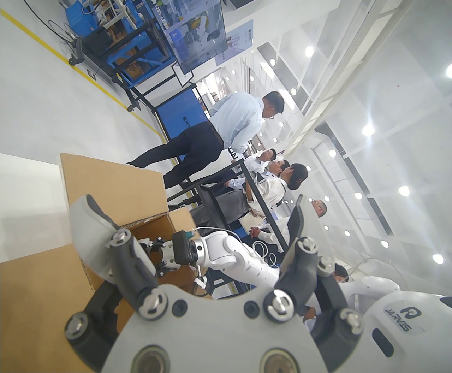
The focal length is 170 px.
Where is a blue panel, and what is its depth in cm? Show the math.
Position in the image: (180, 118)
Edge pixels: (162, 123), (199, 103)
Apparent size = √((199 - 162)² + (123 - 103)²) = 42 px
Physical size ≈ 87.9 cm
Distance = focal length · physical size / apparent size = 170 · 87.9 / 42 = 355.8 cm
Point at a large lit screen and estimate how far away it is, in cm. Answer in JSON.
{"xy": [197, 31], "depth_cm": 210.6}
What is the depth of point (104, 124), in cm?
176.1
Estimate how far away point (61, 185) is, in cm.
39.7
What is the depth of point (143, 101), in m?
3.234
